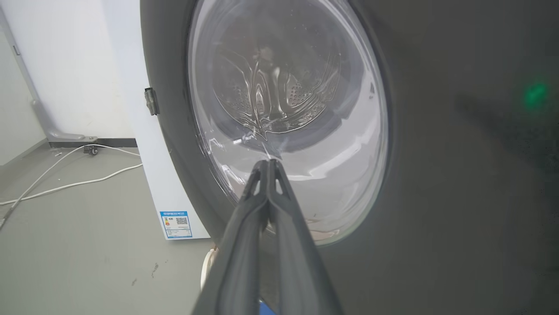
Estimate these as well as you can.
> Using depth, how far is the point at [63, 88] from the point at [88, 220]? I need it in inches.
24.3 in
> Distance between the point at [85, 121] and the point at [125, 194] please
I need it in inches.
18.8 in
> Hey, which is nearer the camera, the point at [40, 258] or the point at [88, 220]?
the point at [40, 258]
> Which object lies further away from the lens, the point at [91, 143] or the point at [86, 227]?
the point at [91, 143]
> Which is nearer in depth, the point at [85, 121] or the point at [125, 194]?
the point at [125, 194]
